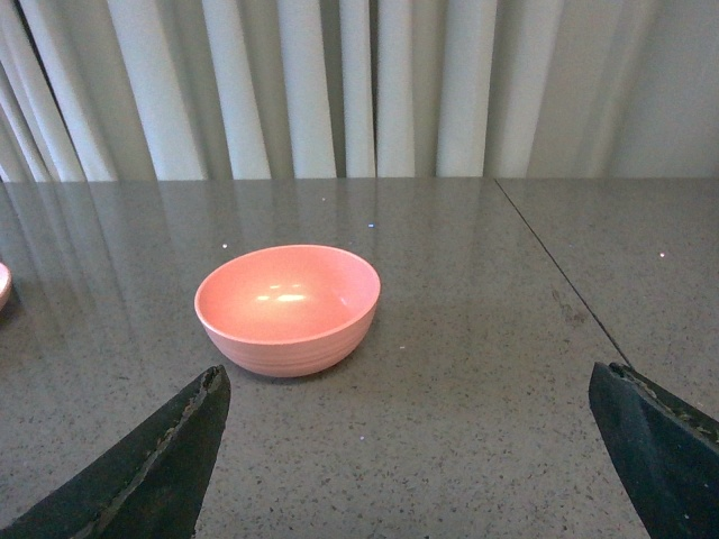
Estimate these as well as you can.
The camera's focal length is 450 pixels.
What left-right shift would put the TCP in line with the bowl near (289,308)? Left by 7.0 centimeters
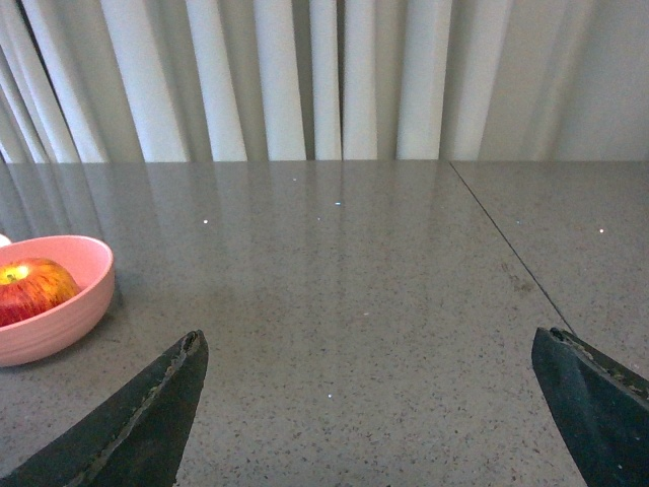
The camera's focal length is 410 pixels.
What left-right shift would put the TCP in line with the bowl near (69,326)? Left by 19.2 centimeters
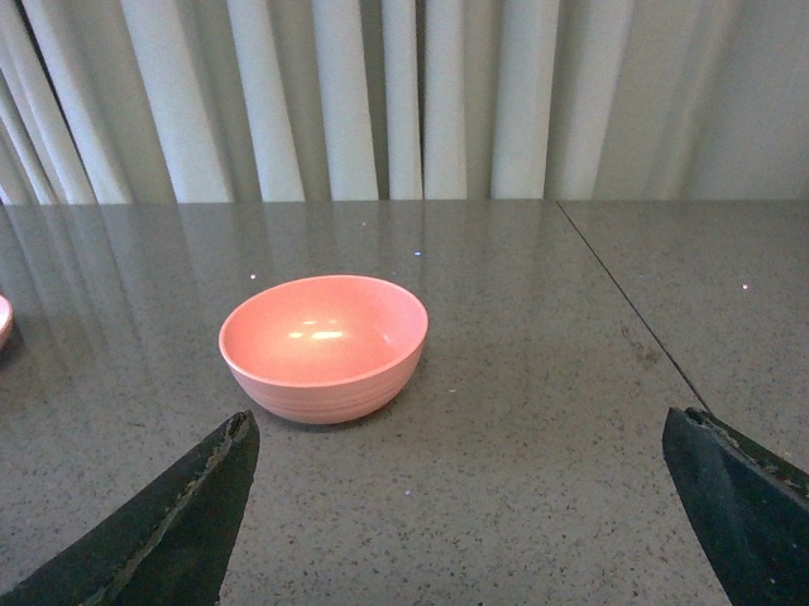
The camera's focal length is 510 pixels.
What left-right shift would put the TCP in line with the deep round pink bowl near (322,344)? Left by 7.2 centimeters
